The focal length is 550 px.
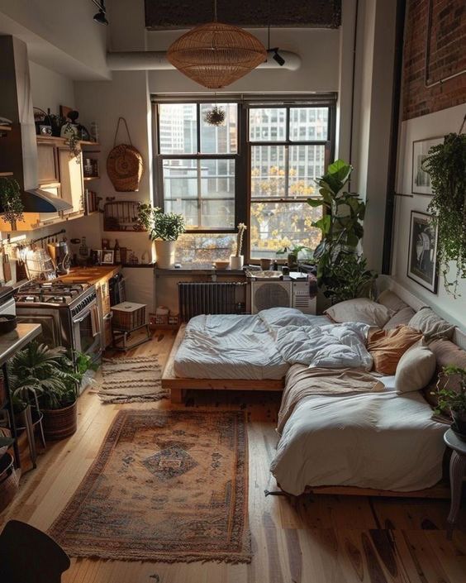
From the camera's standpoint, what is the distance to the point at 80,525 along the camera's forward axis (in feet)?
10.9

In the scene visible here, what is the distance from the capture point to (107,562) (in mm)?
3031

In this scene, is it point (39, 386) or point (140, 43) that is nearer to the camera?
point (39, 386)

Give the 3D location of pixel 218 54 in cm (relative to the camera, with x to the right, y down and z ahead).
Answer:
(-11, -176, 406)

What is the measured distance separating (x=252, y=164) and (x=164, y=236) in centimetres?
141

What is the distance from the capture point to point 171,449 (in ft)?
13.8

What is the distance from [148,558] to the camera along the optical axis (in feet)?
10.0

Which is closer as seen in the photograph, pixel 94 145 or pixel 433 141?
pixel 433 141

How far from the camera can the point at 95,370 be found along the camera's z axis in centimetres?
545

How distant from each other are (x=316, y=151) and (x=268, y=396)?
323cm

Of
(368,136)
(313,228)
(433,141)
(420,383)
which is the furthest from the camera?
(313,228)

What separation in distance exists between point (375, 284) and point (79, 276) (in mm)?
3280

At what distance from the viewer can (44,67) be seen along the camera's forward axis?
556cm

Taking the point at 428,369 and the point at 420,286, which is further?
the point at 420,286

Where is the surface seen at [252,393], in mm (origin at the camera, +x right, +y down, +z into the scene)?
(186, 972, 5223)

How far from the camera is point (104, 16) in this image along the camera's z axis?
5473 mm

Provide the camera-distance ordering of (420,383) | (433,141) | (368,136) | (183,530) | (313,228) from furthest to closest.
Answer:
1. (313,228)
2. (368,136)
3. (433,141)
4. (420,383)
5. (183,530)

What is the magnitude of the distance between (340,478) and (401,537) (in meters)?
0.48

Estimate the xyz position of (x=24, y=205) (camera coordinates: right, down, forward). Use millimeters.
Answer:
(-1675, -690, 4383)

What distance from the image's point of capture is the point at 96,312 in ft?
18.4

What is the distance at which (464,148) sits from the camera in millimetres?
3520

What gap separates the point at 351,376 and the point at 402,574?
1609 millimetres

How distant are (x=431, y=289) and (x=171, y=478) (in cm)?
271
